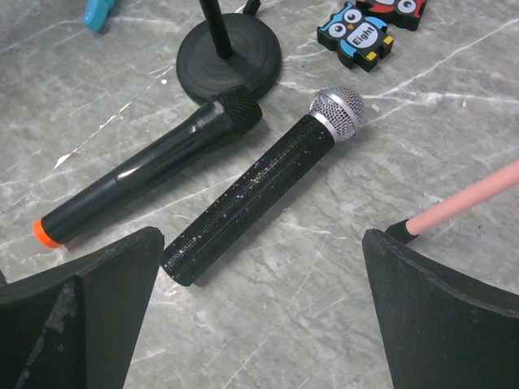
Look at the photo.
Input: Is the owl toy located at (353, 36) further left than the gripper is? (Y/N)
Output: N
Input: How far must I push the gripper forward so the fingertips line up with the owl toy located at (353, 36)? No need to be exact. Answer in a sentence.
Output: The approach-axis offset between the TCP and the owl toy located at (353, 36) is 269 millimeters.
